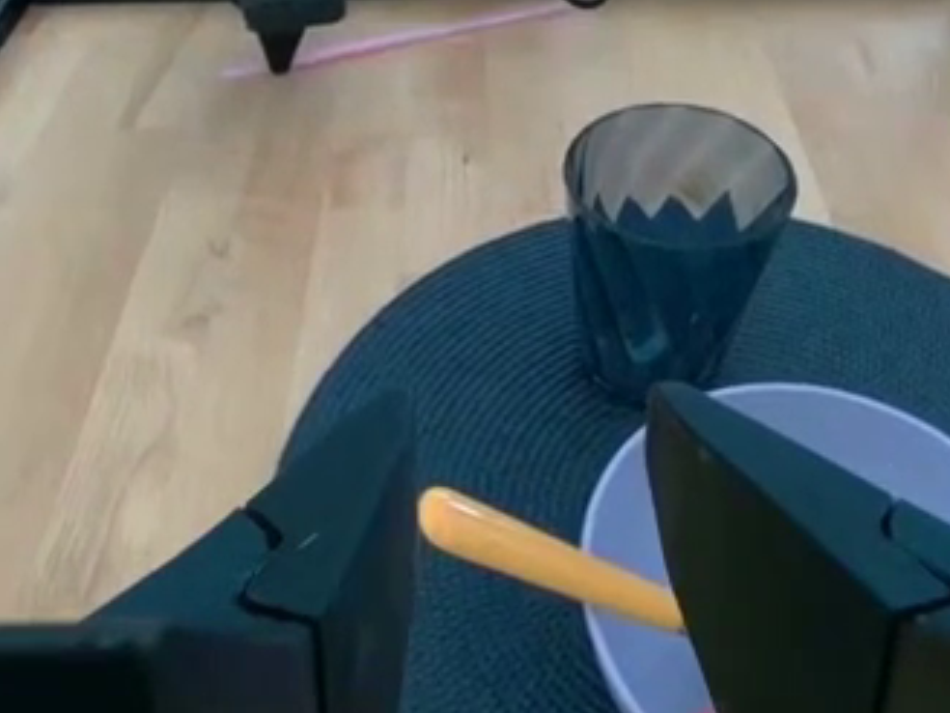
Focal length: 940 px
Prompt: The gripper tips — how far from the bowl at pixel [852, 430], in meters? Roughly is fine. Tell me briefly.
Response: 0.27 m.

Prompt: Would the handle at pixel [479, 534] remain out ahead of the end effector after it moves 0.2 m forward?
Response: no

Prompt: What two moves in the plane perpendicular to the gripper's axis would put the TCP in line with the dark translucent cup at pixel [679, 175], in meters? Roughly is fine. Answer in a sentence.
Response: Go 0.09 m right and 0.05 m down.

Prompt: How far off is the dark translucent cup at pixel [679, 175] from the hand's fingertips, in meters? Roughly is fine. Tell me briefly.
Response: roughly 0.32 m

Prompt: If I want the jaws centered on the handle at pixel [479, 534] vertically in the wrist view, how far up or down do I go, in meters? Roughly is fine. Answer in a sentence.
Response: That's 0.10 m down, gripper frame.

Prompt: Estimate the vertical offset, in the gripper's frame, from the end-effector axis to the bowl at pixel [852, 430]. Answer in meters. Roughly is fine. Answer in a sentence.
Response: Move the gripper 0.12 m down.

